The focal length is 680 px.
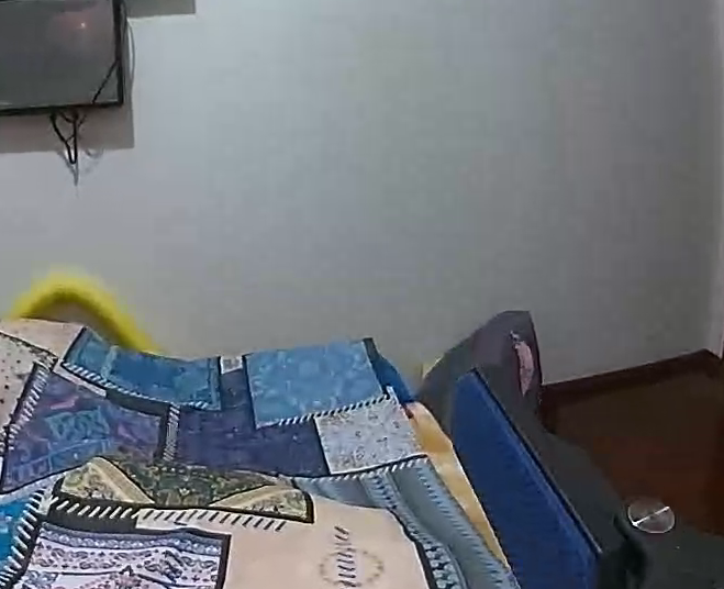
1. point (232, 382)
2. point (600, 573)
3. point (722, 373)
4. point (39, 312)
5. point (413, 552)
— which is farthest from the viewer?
point (722, 373)

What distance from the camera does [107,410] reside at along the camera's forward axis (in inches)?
34.59

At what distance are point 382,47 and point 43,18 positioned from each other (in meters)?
0.86

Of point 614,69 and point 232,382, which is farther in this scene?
point 614,69

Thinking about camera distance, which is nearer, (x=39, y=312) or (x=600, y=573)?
(x=600, y=573)

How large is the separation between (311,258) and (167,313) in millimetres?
401

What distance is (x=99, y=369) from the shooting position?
1.00 meters

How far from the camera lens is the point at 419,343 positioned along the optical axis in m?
1.92

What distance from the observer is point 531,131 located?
1840mm

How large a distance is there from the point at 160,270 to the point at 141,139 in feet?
1.12

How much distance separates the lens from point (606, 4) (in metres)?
1.81

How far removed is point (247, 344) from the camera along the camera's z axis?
5.877 feet

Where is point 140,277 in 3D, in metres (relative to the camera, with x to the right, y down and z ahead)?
(-0.564, -0.039, 1.673)

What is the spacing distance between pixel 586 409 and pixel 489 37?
3.811 feet

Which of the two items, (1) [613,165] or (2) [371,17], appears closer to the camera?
(2) [371,17]

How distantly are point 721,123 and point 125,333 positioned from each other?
1979mm

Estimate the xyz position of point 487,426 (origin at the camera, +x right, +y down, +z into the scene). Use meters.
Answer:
(0.024, 0.025, 0.126)

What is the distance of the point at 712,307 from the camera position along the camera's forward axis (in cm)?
220.1

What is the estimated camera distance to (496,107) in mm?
1793

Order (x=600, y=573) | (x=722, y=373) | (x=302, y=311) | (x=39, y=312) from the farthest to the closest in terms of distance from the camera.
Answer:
1. (x=722, y=373)
2. (x=302, y=311)
3. (x=39, y=312)
4. (x=600, y=573)

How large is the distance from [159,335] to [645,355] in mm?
1567

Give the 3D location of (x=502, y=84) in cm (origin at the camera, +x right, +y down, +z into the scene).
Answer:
(40.3, -55.7, 178.1)

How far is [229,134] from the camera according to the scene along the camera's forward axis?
1.63 metres
